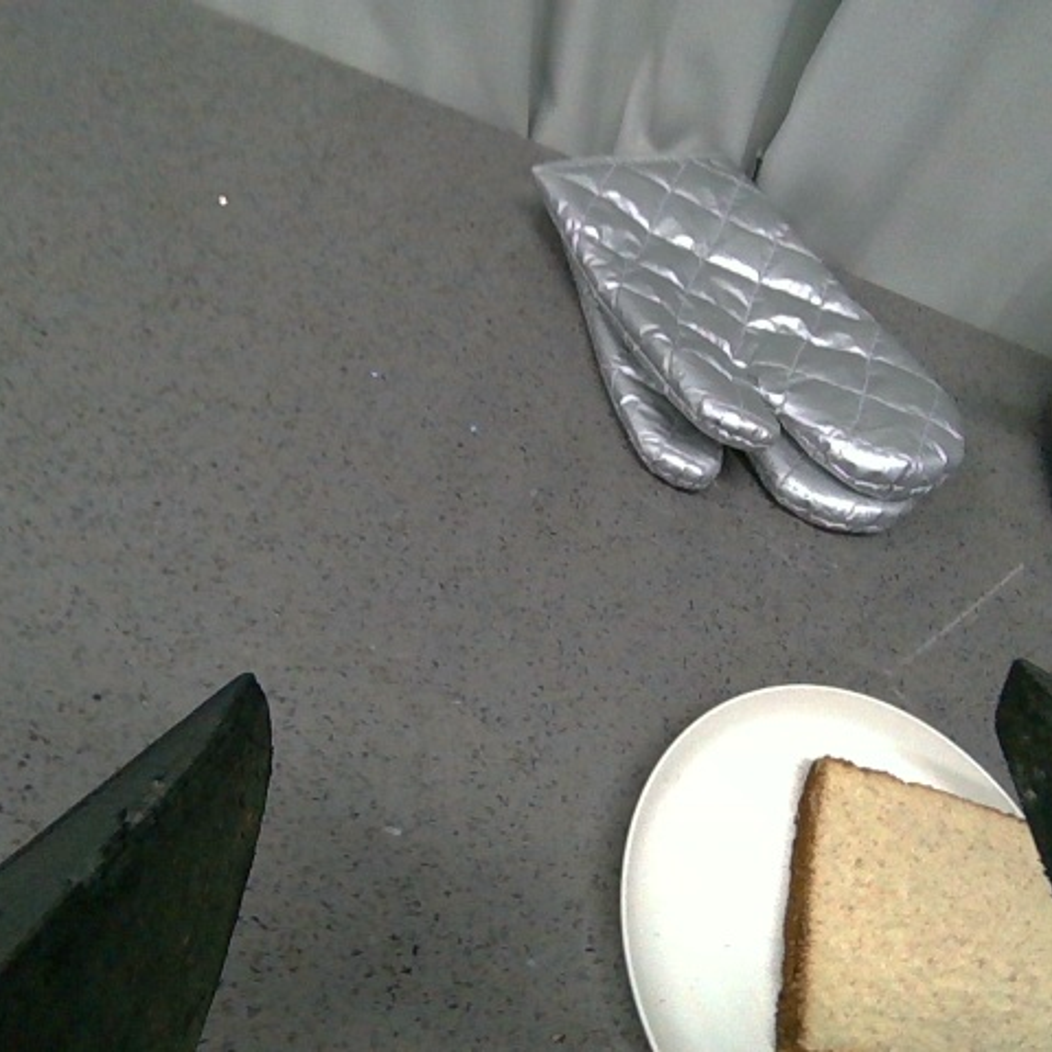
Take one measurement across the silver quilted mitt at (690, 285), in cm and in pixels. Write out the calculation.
Real size: about 27.5 cm
Endpoints: (575, 160), (899, 514)
Size in the image = sqrt((899 - 575)^2 + (514 - 160)^2) = 480 px
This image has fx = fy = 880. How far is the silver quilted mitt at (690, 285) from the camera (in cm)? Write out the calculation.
Depth = focal length * real size / size in the image = 880 * 27.5 / 480 = 50.4 cm
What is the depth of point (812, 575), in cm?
42.7
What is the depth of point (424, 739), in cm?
32.3
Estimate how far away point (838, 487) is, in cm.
43.5
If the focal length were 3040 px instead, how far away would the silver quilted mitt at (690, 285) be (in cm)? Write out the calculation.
Depth = focal length * real size / size in the image = 3040 * 27.5 / 480 = 174.2 cm
